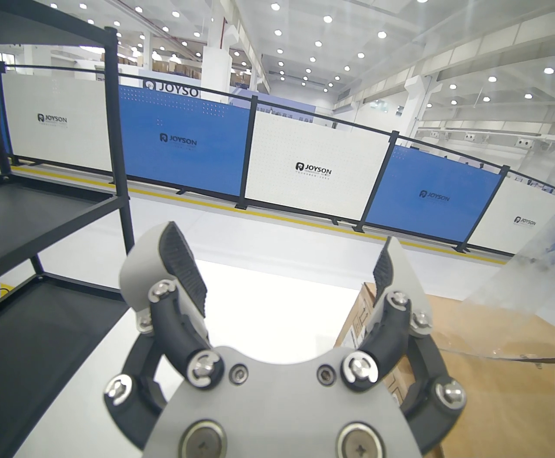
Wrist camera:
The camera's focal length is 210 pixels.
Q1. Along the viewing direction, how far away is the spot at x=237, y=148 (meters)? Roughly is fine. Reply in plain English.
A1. The scene depth at the spot at x=237, y=148 is 2.2 m.

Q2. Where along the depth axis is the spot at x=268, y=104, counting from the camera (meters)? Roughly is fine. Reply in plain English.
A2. The range from the camera to the spot at x=268, y=104 is 2.0 m.

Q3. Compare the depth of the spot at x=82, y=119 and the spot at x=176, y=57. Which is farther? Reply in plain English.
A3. In terms of distance to the camera, between the spot at x=82, y=119 and the spot at x=176, y=57 the larger belongs to the spot at x=176, y=57.

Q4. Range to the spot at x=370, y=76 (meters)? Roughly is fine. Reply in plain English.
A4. The spot at x=370, y=76 is at a depth of 5.5 m.

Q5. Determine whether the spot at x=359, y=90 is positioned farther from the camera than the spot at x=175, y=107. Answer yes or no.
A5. Yes.

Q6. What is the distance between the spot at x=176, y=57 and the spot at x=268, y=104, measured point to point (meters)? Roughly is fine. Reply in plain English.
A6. Measured point to point, the spot at x=176, y=57 and the spot at x=268, y=104 are 4.6 m apart.

